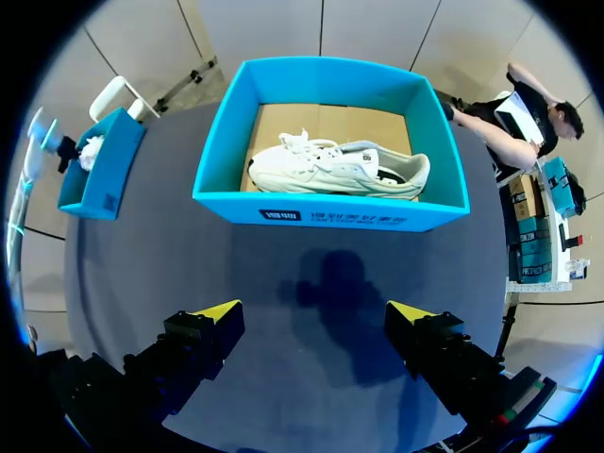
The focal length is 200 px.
Estimate, in the real 3D scene, the distance from the surface at x=279, y=366 to the surface at x=376, y=395. Tell me briefly.
approx 8.2 in
How far is the surface at x=279, y=366 from where the picture was taken? Tell me briefly.
It's about 11.9 in away.
Checking: how far is the dark table near x=284, y=274 from my camera right now? Tell me briefly.
Its depth is about 13.2 in.
Compute the depth of the surface at x=486, y=235 in camera coordinates. Tell me briefly.
Approximately 14.0 in.
Work out whether the surface at x=289, y=283 or the white shoe near x=335, y=171 is the more distant one. Tell me briefly.
The surface at x=289, y=283 is farther.
What is the direct line distance between the dark table near x=284, y=274 and the white shoe near x=335, y=171? Tell me briefly.
Somewhere around 7.5 in.
camera to the surface at x=469, y=327 distance pls
Tell me briefly.
Looks like 12.4 in.
